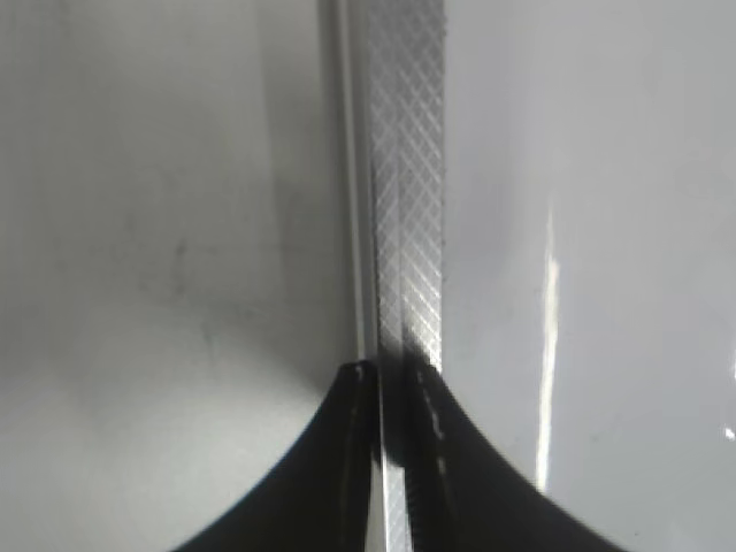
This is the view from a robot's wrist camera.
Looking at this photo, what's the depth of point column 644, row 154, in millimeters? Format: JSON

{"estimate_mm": 138}

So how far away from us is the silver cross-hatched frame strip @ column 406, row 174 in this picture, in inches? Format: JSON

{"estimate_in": 4.6}

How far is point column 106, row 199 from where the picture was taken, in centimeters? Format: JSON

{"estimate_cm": 10.2}

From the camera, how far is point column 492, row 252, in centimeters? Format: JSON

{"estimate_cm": 13.2}

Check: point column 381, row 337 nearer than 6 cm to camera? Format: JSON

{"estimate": false}

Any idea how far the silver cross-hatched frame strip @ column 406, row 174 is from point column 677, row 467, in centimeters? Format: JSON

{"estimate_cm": 13.4}

